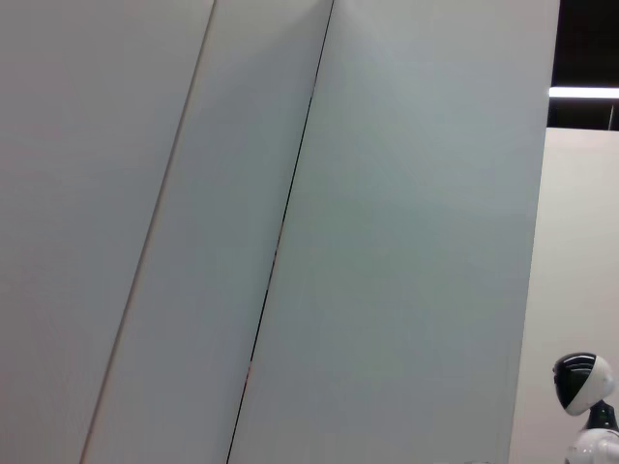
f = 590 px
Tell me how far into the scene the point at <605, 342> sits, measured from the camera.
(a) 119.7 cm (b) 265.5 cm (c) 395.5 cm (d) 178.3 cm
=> b
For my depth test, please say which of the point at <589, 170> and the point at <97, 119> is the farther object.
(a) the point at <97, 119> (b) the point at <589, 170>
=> b
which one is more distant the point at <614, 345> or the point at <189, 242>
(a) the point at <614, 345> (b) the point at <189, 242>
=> a
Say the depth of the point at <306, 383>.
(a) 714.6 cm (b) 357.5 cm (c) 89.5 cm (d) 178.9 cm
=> c
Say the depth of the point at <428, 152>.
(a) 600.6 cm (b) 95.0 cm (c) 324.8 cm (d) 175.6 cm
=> b
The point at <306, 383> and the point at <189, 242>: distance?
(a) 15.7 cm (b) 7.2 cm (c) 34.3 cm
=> c
